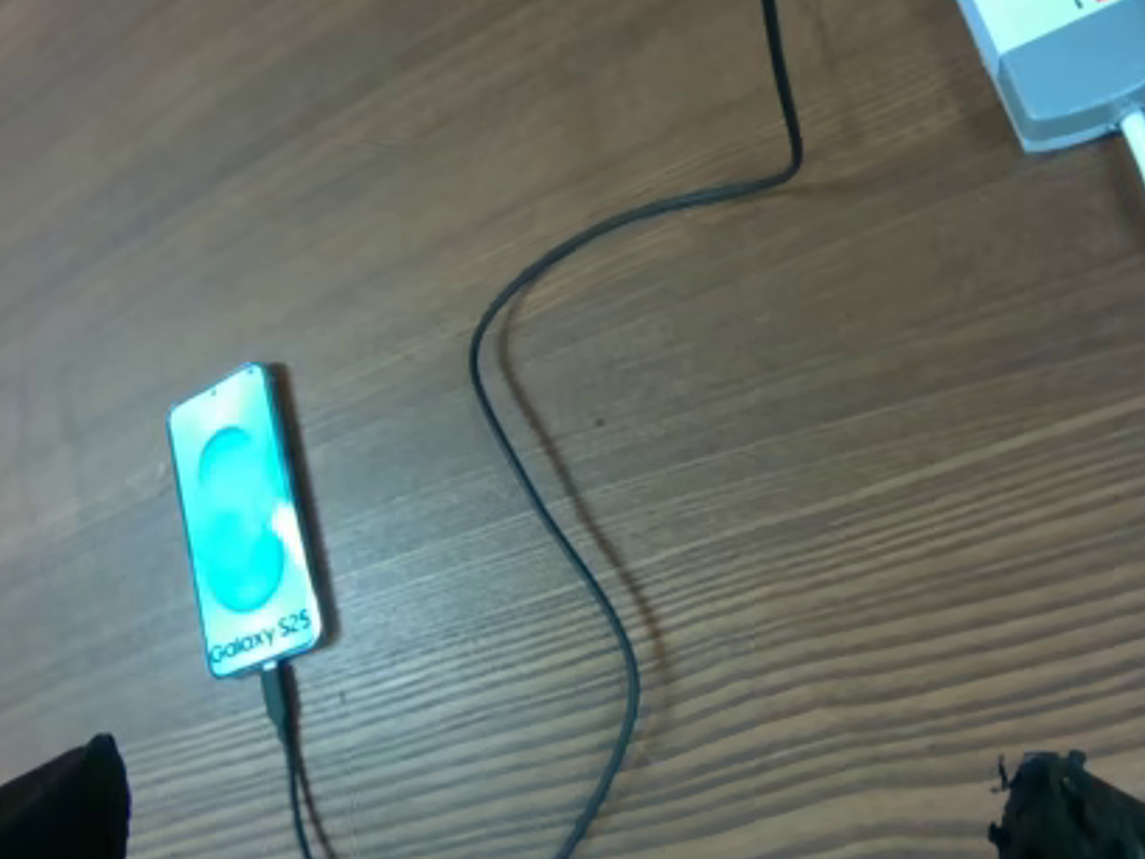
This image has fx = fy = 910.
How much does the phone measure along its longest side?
Around 14.2 cm
